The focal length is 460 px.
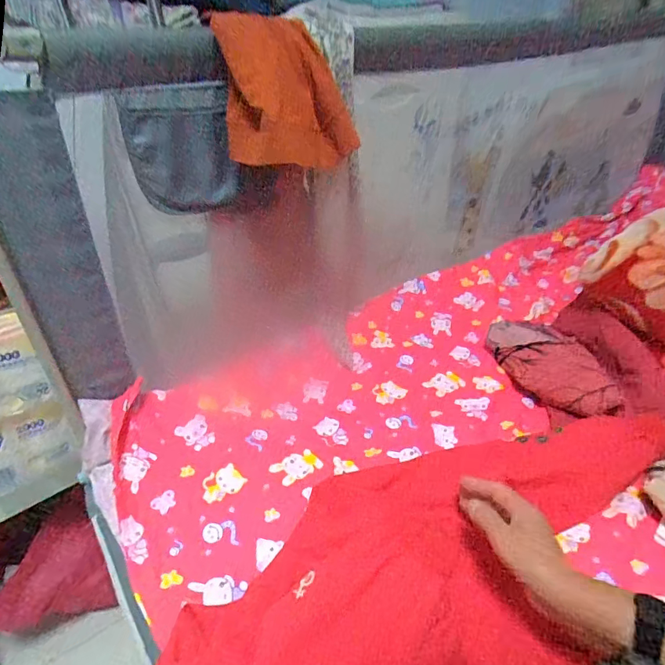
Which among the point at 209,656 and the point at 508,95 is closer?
the point at 209,656

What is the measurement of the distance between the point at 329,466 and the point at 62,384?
13.89 inches

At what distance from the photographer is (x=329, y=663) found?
1.424ft

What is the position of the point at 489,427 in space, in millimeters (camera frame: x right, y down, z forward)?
(230, 140, 670)

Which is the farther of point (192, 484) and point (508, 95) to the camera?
point (508, 95)

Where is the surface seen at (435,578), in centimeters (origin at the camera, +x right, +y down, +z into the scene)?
(11.1, 26.4, 49.2)

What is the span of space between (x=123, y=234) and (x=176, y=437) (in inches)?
13.29

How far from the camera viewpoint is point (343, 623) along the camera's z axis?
459 millimetres

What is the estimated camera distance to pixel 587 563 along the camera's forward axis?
1.692ft

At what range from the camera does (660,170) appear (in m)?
1.181

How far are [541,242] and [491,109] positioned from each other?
324 mm

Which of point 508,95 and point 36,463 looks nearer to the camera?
point 36,463

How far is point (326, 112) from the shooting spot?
0.616 m

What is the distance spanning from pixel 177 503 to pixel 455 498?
346 mm

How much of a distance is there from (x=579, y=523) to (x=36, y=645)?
99.5 centimetres

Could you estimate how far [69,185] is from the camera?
496 mm

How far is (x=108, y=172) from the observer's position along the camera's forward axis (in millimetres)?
659

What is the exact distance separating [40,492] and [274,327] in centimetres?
47.2

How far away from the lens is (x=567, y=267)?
1.038 meters

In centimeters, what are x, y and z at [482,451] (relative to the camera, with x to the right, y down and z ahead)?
(20.4, 16.1, 62.2)

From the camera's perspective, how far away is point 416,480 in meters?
0.597

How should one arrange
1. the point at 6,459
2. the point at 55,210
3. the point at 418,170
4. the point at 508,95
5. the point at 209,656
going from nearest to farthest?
the point at 209,656 → the point at 55,210 → the point at 6,459 → the point at 508,95 → the point at 418,170

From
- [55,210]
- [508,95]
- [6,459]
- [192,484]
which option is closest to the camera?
[55,210]
